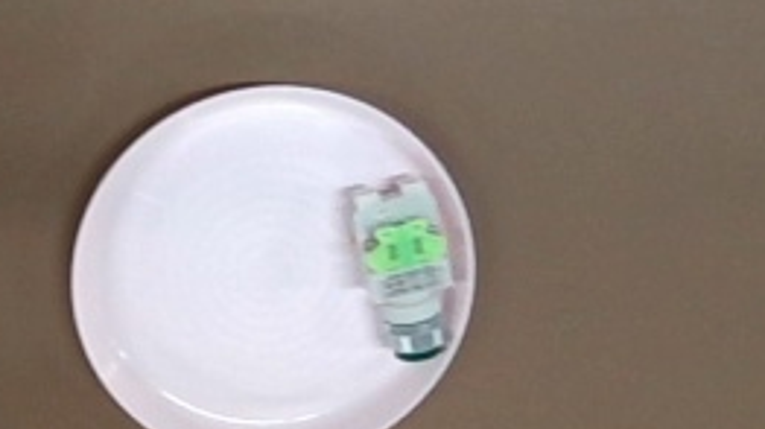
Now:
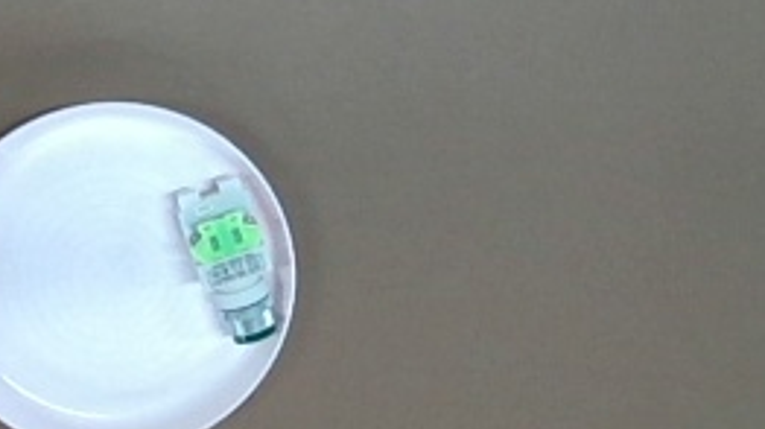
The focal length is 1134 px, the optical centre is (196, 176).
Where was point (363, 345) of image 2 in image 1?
[530, 372]
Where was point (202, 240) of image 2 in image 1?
[379, 247]
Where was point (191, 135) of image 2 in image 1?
[375, 129]
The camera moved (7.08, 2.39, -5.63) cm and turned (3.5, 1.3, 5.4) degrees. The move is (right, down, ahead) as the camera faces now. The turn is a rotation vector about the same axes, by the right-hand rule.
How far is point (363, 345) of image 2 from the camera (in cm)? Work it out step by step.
Match in image 1: (530, 372)
Lens distortion: small
With the camera's turn undone = (530, 372) rotated by (-3.5, -1.3, -5.4) degrees = (526, 411)
Parallax in x = 526 - 363 = 163 px
Pixels from centre = 526 - 196 = 330 px
Depth = (focal length × move right - pixels from centre × move ahead) / parallax = (1134 × 7.08 - 330 × (-5.63)) / 163 = (8028.72 - (-1857.9)) / 163 = 9886.62 / 163 = 60.7 cm
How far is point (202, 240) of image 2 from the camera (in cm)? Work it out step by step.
Match in image 1: (379, 247)
Lens distortion: small
With the camera's turn undone = (379, 247) rotated by (-3.5, -1.3, -5.4) degrees = (363, 300)
Parallax in x = 363 - 202 = 161 px
Pixels from centre = 363 - 196 = 167 px
Depth = (focal length × move right - pixels from centre × move ahead) / parallax = (1134 × 7.08 - 167 × (-5.63)) / 161 = (8028.72 - (-940.21)) / 161 = 8968.93 / 161 = 55.7 cm
